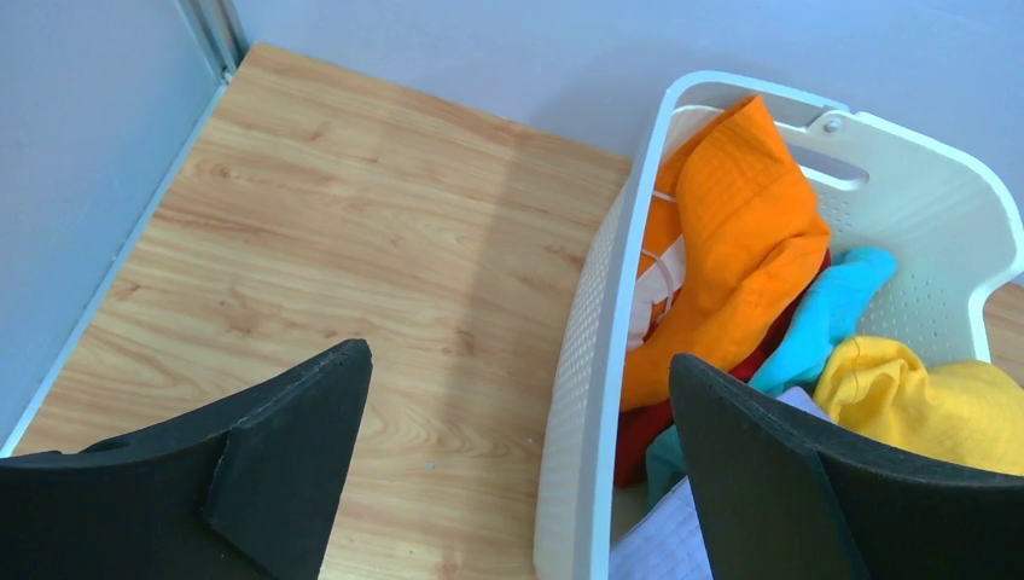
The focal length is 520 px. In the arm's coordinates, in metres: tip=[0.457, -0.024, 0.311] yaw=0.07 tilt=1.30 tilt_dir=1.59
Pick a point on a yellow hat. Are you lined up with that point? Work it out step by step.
Yellow hat: pixel (943, 411)
Going straight down, the gripper lands at: (455, 468)
Error right in the image ~ 0.275 m
Error up in the image ~ 0.024 m
Image right, in the arm's axes = (cos(yaw), sin(yaw)) = (cos(0.07), sin(0.07)) = (0.998, 0.070)
Image up, in the arm's axes = (-sin(yaw), cos(yaw)) = (-0.070, 0.998)
Move = error right * image right + error up * image up = 0.275 * (0.998, 0.070) + 0.024 * (-0.070, 0.998) = (0.273, 0.043) m
Target = tip + move = (0.457, -0.024) + (0.273, 0.043) = (0.730, 0.019) m
Length of the move = sqrt(0.273**2 + 0.043**2) = 0.276 m
Lined up (within 0.02 m)? 0.276 >= 0.02, so no
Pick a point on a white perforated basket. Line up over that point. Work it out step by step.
White perforated basket: pixel (929, 208)
Going straight down, the gripper lands at: (455, 468)
Error right in the image ~ 0.333 m
Error up in the image ~ 0.182 m
Image right, in the arm's axes = (cos(yaw), sin(yaw)) = (cos(0.07), sin(0.07)) = (0.998, 0.070)
Image up, in the arm's axes = (-sin(yaw), cos(yaw)) = (-0.070, 0.998)
Move = error right * image right + error up * image up = 0.333 * (0.998, 0.070) + 0.182 * (-0.070, 0.998) = (0.320, 0.205) m
Target = tip + move = (0.457, -0.024) + (0.320, 0.205) = (0.777, 0.181) m
Length of the move = sqrt(0.320**2 + 0.205**2) = 0.380 m
Lined up before the move (within 0.02 m)? 0.380 >= 0.02, so no
